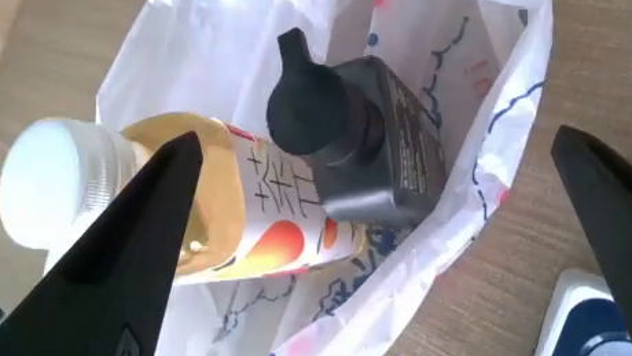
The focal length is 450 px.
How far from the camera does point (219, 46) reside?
0.878ft

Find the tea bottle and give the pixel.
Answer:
(220, 197)

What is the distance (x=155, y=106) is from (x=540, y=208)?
23.0cm

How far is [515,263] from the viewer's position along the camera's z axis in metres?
0.208

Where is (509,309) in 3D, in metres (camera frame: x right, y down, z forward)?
(0.091, 0.062, 0.205)

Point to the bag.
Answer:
(478,73)

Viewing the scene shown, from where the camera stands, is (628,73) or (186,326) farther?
(186,326)

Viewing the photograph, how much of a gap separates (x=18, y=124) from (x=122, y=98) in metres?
0.210

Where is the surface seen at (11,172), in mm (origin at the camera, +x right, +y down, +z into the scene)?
(-94, -2, 141)

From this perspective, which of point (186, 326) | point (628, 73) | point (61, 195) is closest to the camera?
point (61, 195)

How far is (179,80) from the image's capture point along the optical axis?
27.9 cm

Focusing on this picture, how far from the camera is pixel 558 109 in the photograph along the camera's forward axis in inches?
8.41

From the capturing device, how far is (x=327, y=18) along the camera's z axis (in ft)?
0.816

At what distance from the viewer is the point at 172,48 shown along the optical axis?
278 mm

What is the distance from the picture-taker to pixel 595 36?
8.36 inches

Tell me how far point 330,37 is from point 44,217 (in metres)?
0.174

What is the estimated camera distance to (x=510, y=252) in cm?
21.0

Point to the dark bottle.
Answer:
[362,147]

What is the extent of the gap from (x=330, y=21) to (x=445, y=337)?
0.589ft

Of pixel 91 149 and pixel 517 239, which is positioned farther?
pixel 517 239
